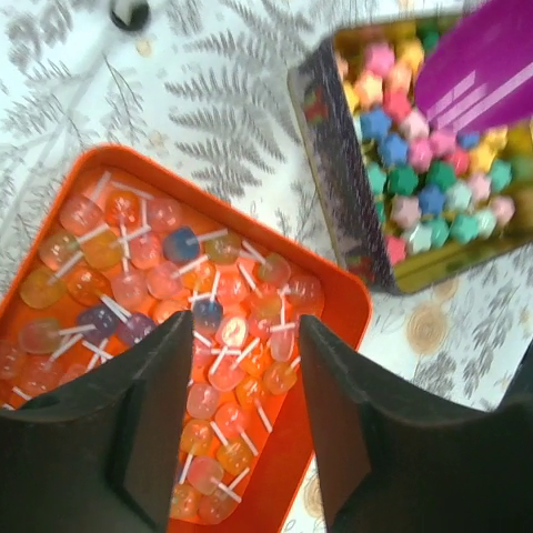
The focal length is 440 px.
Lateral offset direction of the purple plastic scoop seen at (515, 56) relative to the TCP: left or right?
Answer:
Right.
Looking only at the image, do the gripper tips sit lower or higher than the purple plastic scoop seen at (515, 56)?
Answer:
Lower.
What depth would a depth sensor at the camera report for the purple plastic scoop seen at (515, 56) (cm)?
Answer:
17.8 centimeters.
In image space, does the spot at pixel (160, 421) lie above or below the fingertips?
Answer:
Below.
